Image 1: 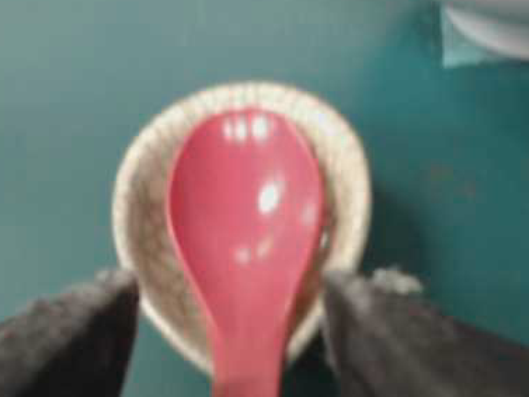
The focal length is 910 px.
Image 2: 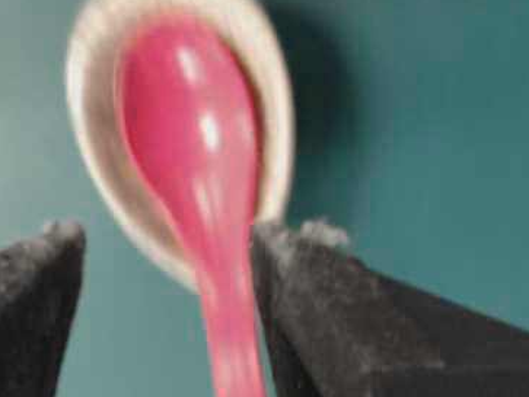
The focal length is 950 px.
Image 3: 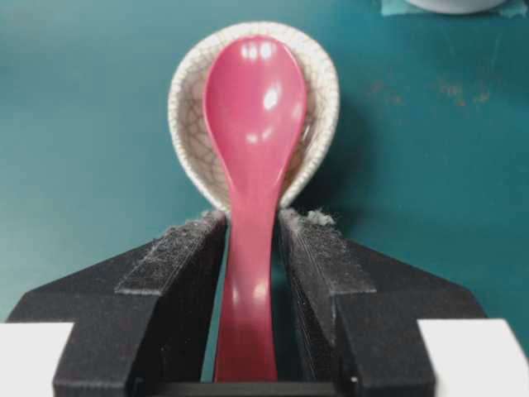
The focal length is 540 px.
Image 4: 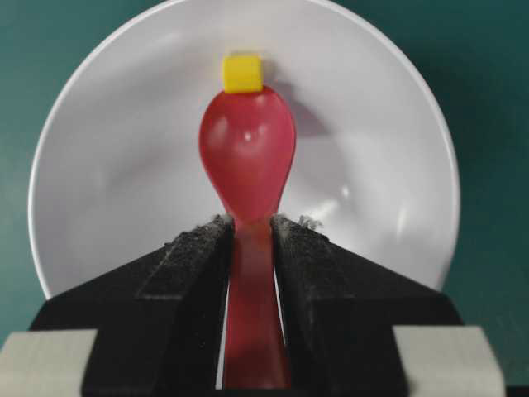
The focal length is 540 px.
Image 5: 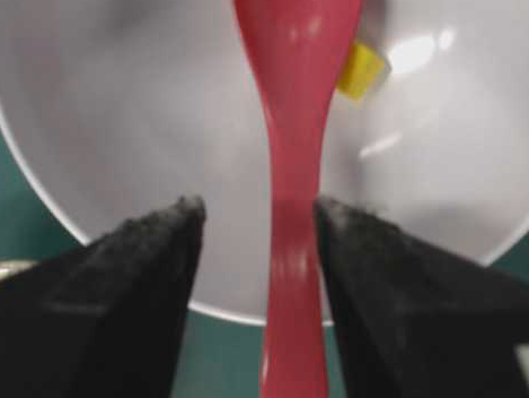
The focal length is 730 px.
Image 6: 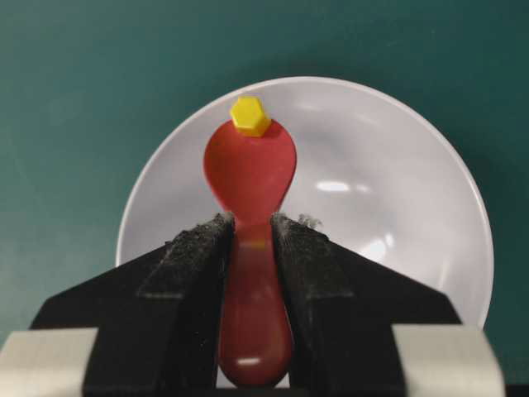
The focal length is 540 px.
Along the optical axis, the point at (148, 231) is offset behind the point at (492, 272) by 4.3 cm.
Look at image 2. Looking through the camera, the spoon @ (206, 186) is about 26.7 cm away.
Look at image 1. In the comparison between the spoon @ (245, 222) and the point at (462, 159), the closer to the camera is the spoon @ (245, 222).
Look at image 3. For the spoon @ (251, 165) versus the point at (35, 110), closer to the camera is the spoon @ (251, 165).
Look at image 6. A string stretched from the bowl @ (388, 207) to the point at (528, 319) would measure 8.5 cm.
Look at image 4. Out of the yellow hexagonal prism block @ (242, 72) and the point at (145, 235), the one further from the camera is the point at (145, 235).
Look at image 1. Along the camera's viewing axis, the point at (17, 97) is 30.0 cm out.
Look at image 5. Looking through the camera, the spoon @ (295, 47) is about 21.3 cm away.
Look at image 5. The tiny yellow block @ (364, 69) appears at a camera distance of 21.5 cm.
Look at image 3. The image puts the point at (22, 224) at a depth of 20.9 cm.
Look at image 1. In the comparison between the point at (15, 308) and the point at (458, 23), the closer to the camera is the point at (15, 308).
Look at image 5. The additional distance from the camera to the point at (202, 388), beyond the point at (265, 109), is 6.4 cm.
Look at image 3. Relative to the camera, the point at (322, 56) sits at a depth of 20.3 cm.
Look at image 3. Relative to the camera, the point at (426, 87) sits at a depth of 23.0 cm.
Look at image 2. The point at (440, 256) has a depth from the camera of 27.7 cm.
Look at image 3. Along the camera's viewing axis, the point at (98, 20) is 26.9 cm out.
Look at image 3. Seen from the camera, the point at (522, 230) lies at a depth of 19.2 cm.
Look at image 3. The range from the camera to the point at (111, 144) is 22.7 cm.
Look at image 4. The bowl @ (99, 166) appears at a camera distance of 21.8 cm.
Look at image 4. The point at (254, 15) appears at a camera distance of 20.1 cm.
